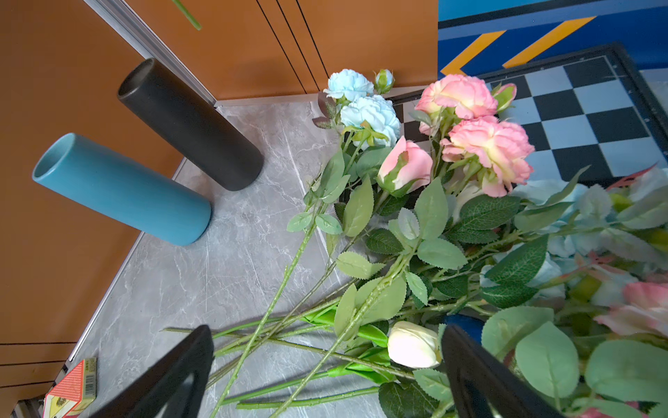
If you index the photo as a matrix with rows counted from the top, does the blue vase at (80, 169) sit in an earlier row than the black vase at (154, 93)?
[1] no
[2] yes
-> [1] no
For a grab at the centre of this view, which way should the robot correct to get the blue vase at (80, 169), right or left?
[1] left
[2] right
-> [1] left
